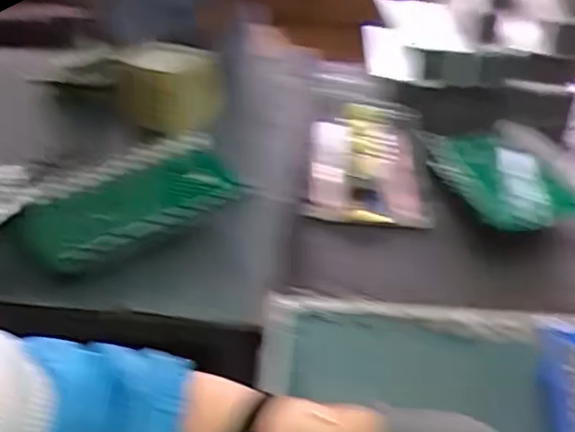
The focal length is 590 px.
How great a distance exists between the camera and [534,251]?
70.6 centimetres

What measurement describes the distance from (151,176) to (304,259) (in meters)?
0.228

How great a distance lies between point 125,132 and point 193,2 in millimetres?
397

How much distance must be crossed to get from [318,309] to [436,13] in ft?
2.320

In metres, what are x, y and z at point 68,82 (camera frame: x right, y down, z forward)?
(-0.365, -0.222, 0.989)

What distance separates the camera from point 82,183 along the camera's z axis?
28.80 inches

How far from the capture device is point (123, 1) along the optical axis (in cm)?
146.2

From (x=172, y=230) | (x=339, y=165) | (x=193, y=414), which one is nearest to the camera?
(x=193, y=414)

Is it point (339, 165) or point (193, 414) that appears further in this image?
point (339, 165)

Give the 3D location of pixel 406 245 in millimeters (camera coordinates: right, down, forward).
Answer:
(144, 36, 722)

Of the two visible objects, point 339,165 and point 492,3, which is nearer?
point 339,165

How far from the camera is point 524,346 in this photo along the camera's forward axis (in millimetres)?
578

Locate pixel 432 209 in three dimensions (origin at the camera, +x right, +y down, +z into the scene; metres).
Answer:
(0.187, -0.009, 0.766)

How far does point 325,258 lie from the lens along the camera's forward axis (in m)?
0.702

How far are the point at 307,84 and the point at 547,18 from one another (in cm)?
41.5

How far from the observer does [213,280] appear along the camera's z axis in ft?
2.135

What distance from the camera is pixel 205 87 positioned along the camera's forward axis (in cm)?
96.4

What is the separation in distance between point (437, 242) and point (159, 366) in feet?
1.395

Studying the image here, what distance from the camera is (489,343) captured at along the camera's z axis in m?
0.586

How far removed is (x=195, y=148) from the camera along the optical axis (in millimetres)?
793

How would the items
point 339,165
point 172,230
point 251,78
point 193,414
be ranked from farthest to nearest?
point 251,78 > point 339,165 > point 172,230 > point 193,414

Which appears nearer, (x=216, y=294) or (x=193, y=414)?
(x=193, y=414)

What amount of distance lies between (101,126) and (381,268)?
1.731 ft
